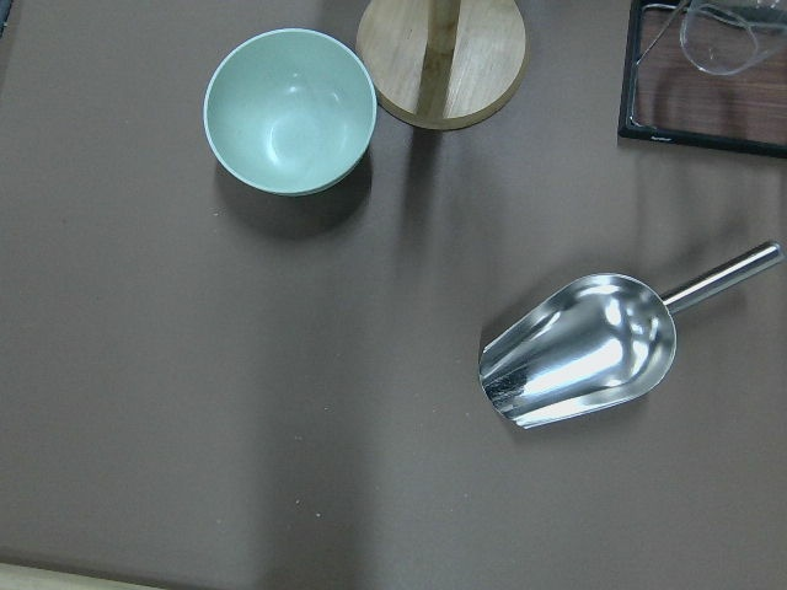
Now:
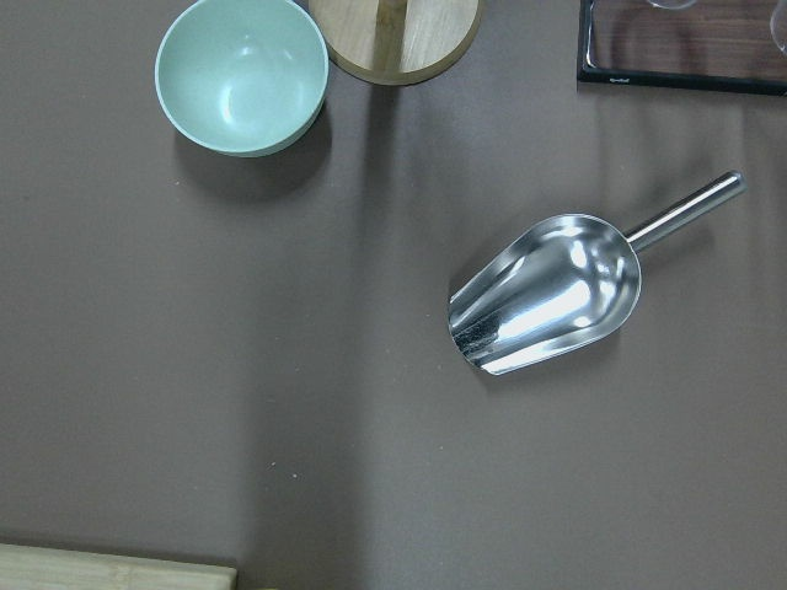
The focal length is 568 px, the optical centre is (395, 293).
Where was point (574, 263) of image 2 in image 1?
[609, 321]
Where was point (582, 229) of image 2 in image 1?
[618, 287]
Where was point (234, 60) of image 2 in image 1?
[281, 97]
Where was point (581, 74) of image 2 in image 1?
[622, 130]
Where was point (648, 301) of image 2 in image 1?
[678, 361]
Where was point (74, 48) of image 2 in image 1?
[119, 72]
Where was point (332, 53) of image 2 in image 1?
[378, 96]
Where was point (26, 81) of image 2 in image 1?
[70, 103]
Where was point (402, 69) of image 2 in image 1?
[446, 115]
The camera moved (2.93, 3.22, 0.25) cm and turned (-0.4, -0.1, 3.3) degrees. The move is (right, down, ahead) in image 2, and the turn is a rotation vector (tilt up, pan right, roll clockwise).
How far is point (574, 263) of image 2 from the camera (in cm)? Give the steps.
Match in image 1: (609, 321)
Lens distortion: small
Without the rotation = (609, 321) rotated by (0.4, 0.1, -3.3) degrees = (611, 305)
Disparity in y = 305 - 263 = 42 px
Pixels from centre = 305 - 293 = 12 px
Depth = (focal length · move down - pixels from centre · move ahead) / disparity = (568 · 3.22 - 12 · 0.25) / 42 = (1828.96 - 3) / 42 = 1825.96 / 42 = 43.5 cm
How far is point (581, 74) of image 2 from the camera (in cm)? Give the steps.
Match in image 1: (622, 130)
Lens distortion: small
Without the rotation = (622, 130) rotated by (0.4, 0.1, -3.3) degrees = (614, 113)
Disparity in y = 113 - 74 = 39 px
Pixels from centre = 113 - 293 = -180 px
Depth = (focal length · move down - pixels from centre · move ahead) / disparity = (568 · 3.22 - (-180) · 0.25) / 39 = (1828.96 - (-45)) / 39 = 1873.96 / 39 = 48.1 cm
